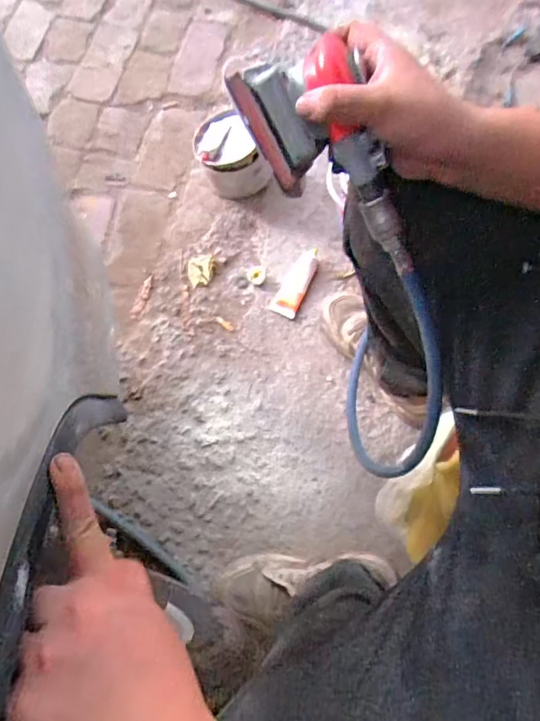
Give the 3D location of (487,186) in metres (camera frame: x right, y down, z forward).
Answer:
(0.180, -0.144, 0.368)

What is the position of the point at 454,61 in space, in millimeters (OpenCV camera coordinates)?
(442, -716, 1050)

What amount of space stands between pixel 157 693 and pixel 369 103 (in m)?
0.392

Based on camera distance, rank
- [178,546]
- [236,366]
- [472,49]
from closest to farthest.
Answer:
1. [178,546]
2. [236,366]
3. [472,49]

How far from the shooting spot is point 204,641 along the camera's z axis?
0.542 metres

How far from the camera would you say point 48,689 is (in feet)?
0.840

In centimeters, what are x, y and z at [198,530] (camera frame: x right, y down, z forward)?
(-12.1, 28.9, 81.3)

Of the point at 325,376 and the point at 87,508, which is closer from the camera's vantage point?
the point at 87,508

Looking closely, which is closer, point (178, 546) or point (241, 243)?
point (178, 546)

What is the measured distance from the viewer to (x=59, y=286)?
32.2cm

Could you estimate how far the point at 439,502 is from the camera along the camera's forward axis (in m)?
0.579

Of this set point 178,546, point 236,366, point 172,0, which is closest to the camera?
point 178,546

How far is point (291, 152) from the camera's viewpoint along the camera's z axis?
36.6cm

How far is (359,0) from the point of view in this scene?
1.164m

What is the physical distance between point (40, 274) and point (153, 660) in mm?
244

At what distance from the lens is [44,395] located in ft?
0.957

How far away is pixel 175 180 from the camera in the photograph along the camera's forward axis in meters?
1.021

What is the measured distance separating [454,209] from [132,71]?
1.065 meters

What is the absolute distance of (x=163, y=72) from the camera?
1.123m

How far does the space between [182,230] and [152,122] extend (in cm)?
30.8

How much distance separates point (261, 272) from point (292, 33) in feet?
2.159

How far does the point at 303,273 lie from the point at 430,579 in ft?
2.069

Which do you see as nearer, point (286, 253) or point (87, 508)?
point (87, 508)
